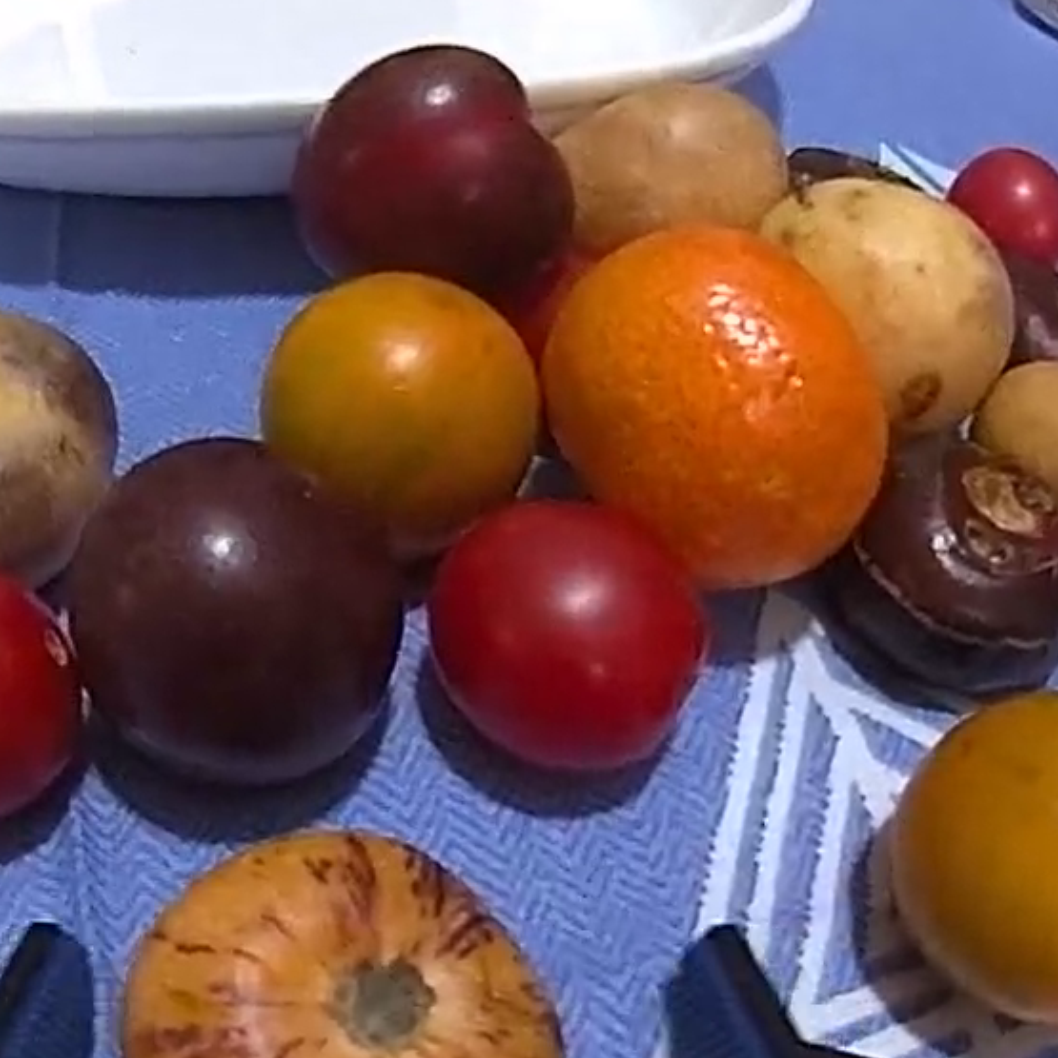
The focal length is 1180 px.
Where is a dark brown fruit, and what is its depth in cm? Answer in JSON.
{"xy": [233, 603], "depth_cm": 11.9}
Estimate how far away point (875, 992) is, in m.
0.125
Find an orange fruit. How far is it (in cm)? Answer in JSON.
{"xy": [710, 387], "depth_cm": 12.9}
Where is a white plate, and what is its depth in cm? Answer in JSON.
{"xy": [149, 18], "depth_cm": 27.8}
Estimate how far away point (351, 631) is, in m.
0.126
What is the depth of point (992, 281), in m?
0.154
